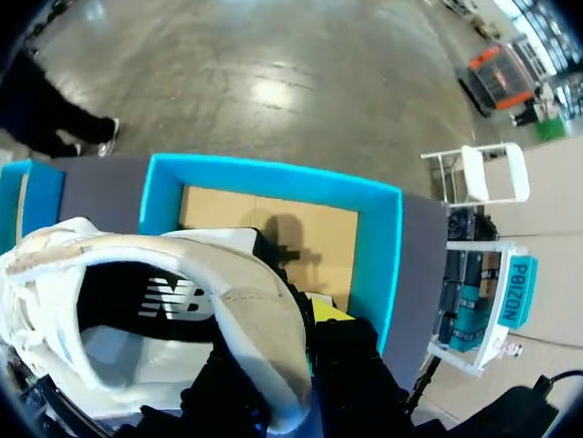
distance from camera to the surface at (308,290): 0.401m
camera range to the surface at (451,235): 1.240m
estimated depth of the surface at (444,189): 1.364m
measured distance the surface at (308,290) to the surface at (183,226): 0.274m
the surface at (367,71) z distance from camera: 1.439m
distance camera to the surface at (410,355): 0.444m
